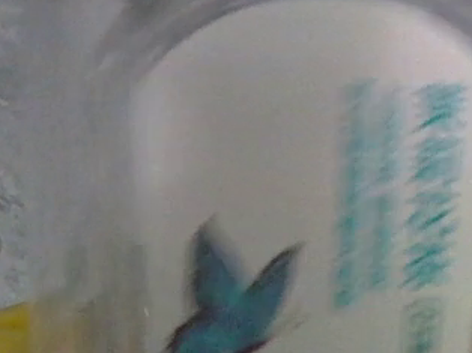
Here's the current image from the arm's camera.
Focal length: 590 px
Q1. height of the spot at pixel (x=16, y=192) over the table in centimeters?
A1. Its height is 0.0 centimeters.

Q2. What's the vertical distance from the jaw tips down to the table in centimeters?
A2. I'd estimate 2.3 centimeters.

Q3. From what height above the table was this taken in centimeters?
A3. The camera is at 10.8 centimeters.

